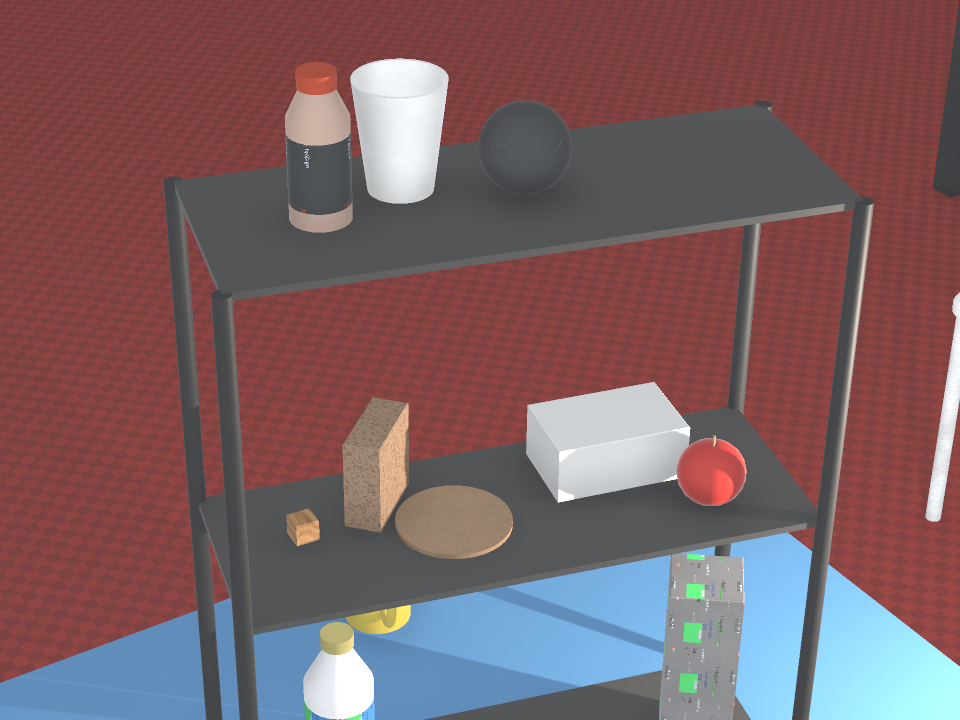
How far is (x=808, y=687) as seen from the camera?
1.828 metres

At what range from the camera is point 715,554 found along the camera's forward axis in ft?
6.488

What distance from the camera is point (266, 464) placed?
12.805ft

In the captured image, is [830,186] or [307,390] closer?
[830,186]

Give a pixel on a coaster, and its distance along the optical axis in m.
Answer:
(453, 522), 1.723 m

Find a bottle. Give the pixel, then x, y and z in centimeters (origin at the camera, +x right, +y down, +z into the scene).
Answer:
(318, 152), at (-11.8, -15.2, 149.0)

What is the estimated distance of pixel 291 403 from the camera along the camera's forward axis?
408.7 centimetres

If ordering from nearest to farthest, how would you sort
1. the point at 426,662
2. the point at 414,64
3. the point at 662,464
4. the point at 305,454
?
1. the point at 414,64
2. the point at 662,464
3. the point at 426,662
4. the point at 305,454

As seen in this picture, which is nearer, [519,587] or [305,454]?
[519,587]

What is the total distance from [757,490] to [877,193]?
10.680ft

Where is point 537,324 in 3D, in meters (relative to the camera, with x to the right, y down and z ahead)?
(0.123, -0.076, 4.363)

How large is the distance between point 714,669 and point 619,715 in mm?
153

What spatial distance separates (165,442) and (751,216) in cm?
256.0

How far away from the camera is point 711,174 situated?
1615 millimetres

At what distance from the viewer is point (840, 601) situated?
2.144 metres

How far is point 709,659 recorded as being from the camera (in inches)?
73.13

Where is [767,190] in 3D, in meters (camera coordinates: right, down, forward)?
(0.225, -0.133, 1.592)

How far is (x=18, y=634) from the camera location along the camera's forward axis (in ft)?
11.361

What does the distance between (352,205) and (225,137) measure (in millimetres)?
3640
